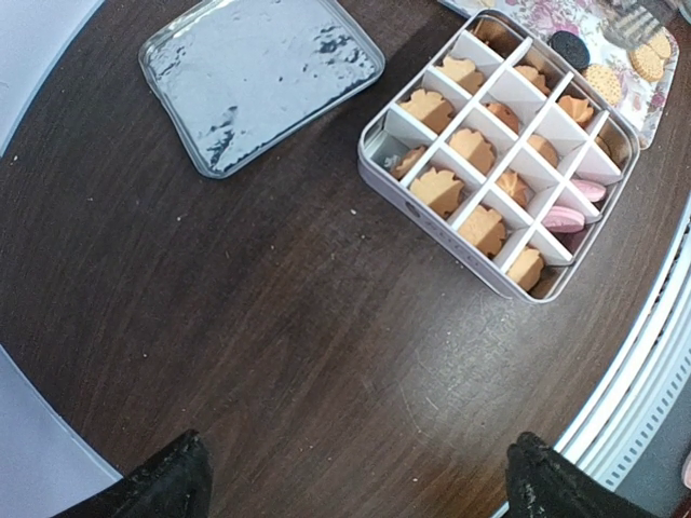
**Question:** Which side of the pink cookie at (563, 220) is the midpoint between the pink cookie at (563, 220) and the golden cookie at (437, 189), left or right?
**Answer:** left

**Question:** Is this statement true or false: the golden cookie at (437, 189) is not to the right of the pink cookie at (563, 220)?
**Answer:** true

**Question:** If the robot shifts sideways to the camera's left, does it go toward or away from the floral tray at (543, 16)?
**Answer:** away from

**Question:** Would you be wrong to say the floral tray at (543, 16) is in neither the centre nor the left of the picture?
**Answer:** no

